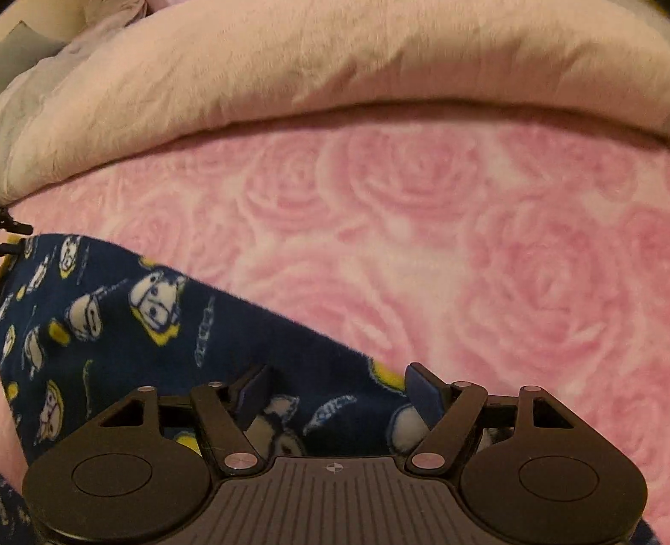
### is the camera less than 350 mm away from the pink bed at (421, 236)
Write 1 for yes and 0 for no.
1

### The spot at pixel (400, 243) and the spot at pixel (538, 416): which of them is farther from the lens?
That's the spot at pixel (400, 243).

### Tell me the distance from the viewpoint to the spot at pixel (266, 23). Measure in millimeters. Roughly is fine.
The depth is 225 mm.

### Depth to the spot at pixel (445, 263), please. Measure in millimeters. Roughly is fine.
That's 180 mm.

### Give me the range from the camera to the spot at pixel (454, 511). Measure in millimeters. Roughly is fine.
Its depth is about 40 mm.

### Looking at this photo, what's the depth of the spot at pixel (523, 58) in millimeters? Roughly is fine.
The depth is 181 mm.

